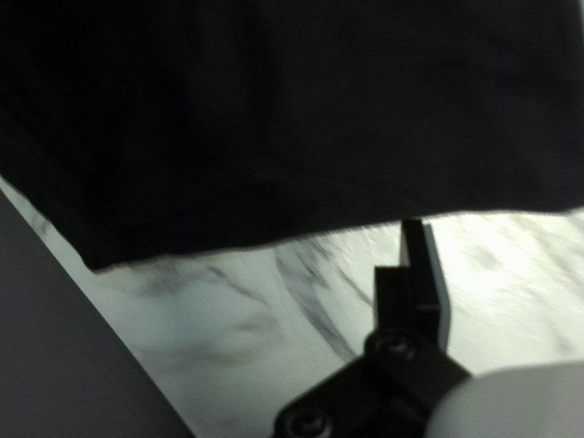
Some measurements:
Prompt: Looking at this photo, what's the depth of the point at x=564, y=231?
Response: 240mm

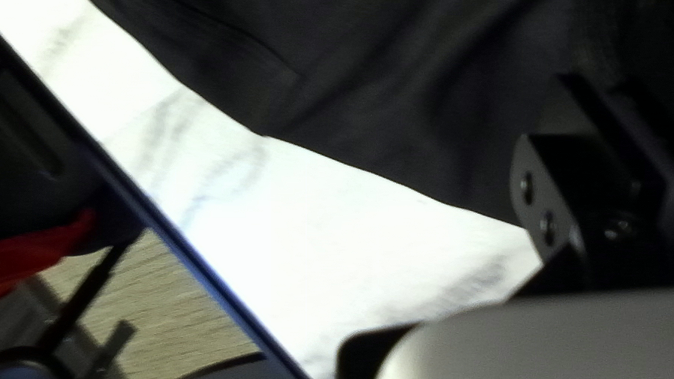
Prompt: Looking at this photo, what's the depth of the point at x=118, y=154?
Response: 356mm

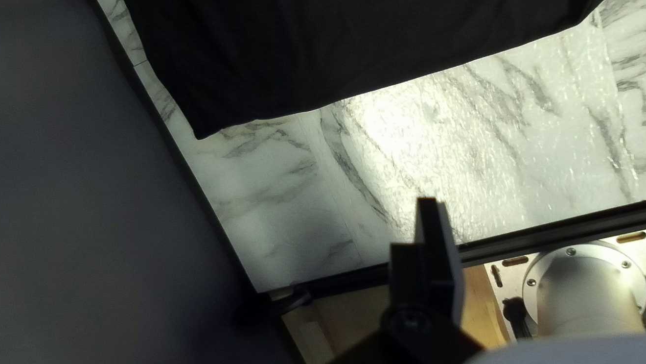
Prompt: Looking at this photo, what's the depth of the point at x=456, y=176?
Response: 546mm

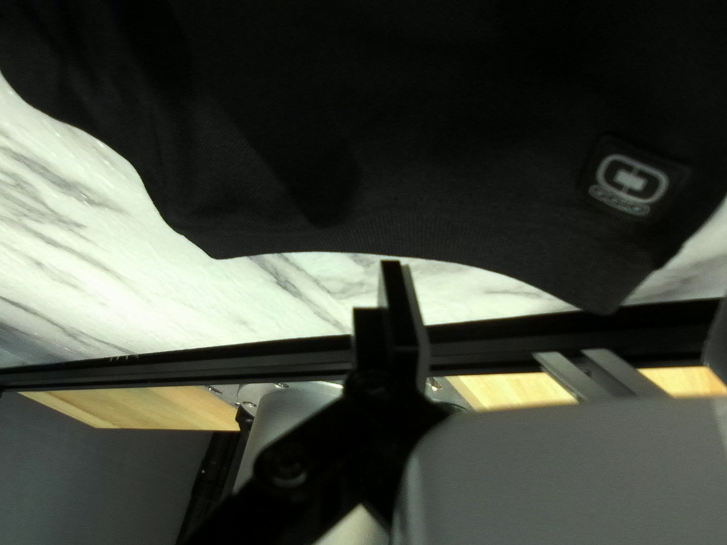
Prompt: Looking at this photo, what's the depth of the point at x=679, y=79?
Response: 120mm

